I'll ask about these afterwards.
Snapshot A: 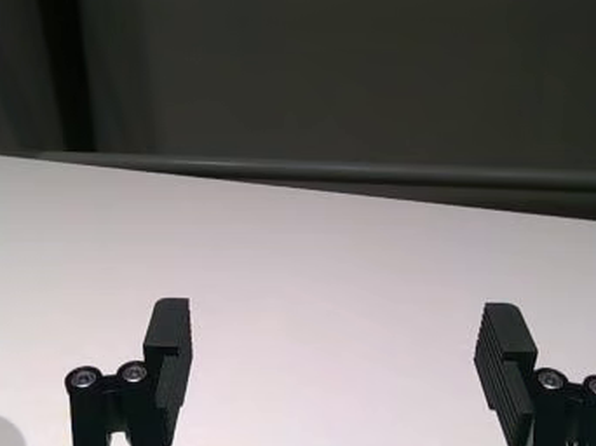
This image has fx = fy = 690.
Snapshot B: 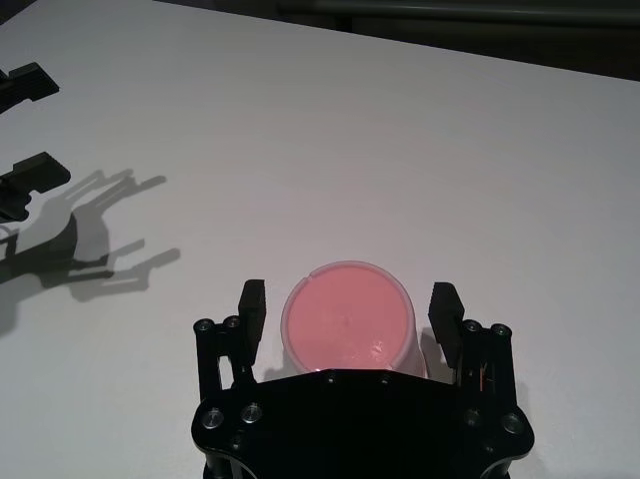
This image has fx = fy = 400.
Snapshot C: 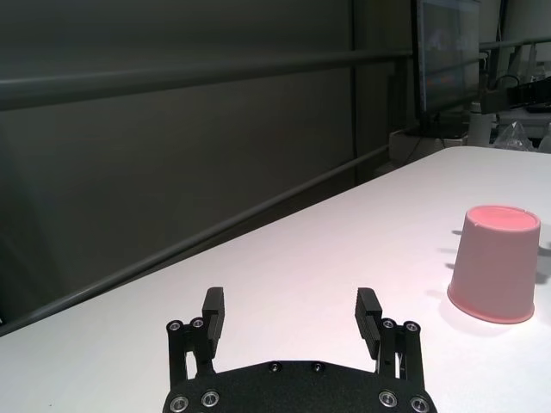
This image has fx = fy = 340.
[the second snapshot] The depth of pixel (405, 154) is 30.4 centimeters.
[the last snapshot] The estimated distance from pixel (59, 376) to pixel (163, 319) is 9.2 centimeters.
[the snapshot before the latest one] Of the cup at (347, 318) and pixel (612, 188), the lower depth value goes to the cup at (347, 318).
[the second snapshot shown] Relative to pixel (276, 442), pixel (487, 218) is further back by 16.7 centimeters.
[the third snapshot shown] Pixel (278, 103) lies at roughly 114.7 centimeters from the camera.
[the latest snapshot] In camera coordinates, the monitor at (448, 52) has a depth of 114.2 centimeters.
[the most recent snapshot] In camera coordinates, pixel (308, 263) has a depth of 39.7 centimeters.
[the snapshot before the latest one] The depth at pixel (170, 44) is 44.4 centimeters.
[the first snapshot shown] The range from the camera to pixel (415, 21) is 88.3 centimeters.
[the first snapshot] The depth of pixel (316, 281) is 38.1 centimeters.
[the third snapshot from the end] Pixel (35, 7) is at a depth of 93.5 centimeters.
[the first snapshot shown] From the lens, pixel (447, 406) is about 29.8 centimeters away.
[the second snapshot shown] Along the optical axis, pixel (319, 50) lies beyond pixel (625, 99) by 9.5 centimeters.
